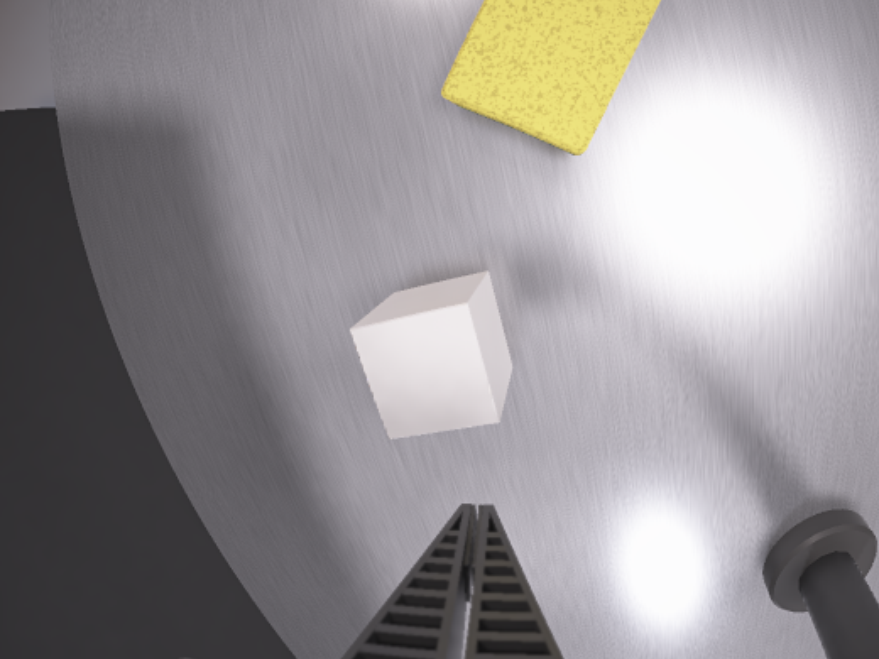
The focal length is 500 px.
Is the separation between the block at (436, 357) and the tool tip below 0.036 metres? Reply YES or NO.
NO
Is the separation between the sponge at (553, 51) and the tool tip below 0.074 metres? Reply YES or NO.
NO
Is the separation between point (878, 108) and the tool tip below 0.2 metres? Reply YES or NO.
NO
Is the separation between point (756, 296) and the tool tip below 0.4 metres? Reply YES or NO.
YES
